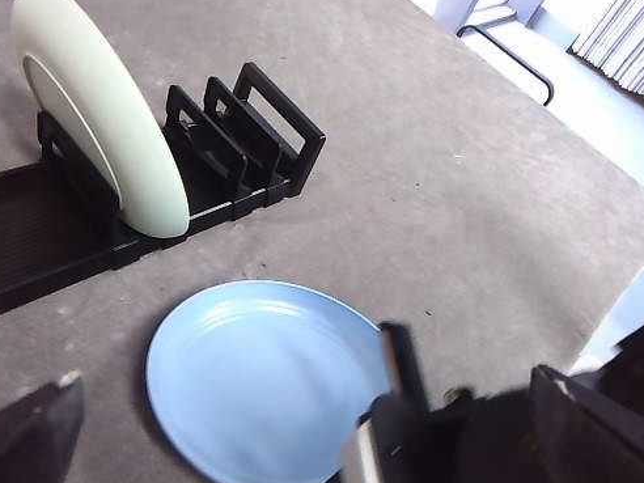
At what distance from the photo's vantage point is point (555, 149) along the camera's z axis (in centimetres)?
88.7

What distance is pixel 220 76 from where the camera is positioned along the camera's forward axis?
705 millimetres

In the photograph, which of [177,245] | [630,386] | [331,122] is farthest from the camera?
[331,122]

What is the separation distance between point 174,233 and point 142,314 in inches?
2.93

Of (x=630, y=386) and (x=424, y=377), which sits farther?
(x=424, y=377)

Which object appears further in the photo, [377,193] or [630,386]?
[377,193]

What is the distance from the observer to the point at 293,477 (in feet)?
1.362

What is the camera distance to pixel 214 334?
0.464 metres

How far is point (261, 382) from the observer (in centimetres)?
45.5

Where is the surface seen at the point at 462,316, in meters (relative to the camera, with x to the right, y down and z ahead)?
(0.139, 0.074, 0.592)

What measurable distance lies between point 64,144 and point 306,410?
27.5 cm

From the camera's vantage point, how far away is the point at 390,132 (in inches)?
29.92

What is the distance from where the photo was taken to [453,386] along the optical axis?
53.0 centimetres

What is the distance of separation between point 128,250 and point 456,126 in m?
0.519

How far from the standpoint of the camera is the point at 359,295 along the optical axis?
561mm

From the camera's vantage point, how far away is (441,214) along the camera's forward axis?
2.254 ft

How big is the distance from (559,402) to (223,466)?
0.335 meters

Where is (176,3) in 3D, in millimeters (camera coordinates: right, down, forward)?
(-190, -311, 775)

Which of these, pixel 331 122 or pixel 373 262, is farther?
pixel 331 122

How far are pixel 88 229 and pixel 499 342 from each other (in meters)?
0.394

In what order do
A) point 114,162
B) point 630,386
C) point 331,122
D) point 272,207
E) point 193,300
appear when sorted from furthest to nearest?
point 331,122 → point 272,207 → point 193,300 → point 114,162 → point 630,386

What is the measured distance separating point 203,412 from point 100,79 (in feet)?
0.767

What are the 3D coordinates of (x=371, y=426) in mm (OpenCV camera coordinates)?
(21, 78, 251)
